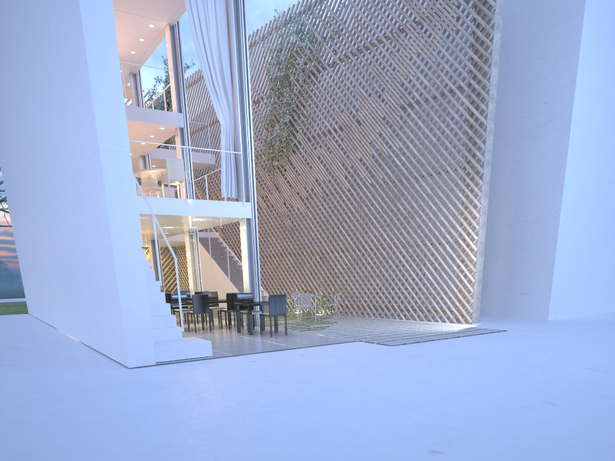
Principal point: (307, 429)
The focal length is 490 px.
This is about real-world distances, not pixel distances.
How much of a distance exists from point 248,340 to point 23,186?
4.35m

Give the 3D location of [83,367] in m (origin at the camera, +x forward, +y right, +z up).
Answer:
(3.64, -1.65, 0.46)

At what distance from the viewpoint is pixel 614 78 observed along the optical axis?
5556 millimetres

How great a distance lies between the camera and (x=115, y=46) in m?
3.00

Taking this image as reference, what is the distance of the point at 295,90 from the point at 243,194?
2.69m

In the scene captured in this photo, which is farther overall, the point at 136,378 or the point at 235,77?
the point at 235,77

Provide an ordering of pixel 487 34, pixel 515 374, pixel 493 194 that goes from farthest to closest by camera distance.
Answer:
1. pixel 493 194
2. pixel 487 34
3. pixel 515 374

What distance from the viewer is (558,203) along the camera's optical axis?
18.4 ft

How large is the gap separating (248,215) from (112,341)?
2.71 meters

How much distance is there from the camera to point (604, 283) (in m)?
6.46

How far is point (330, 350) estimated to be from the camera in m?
4.08

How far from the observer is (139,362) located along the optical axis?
11.6ft

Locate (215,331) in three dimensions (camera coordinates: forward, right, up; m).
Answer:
(5.67, -1.05, 1.13)

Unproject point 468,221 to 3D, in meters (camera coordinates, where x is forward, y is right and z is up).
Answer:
(5.53, 1.80, 2.33)

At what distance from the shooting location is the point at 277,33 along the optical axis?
23.6 feet

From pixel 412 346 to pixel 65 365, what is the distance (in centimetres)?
277

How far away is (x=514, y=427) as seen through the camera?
2.01 metres

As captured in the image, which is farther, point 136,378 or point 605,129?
point 605,129

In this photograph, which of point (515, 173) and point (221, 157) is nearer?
point (221, 157)

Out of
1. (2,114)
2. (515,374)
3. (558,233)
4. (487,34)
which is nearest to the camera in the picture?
(515,374)

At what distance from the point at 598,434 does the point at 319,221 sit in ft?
20.5

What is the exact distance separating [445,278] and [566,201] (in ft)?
5.11

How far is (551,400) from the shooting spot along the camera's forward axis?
2385 millimetres
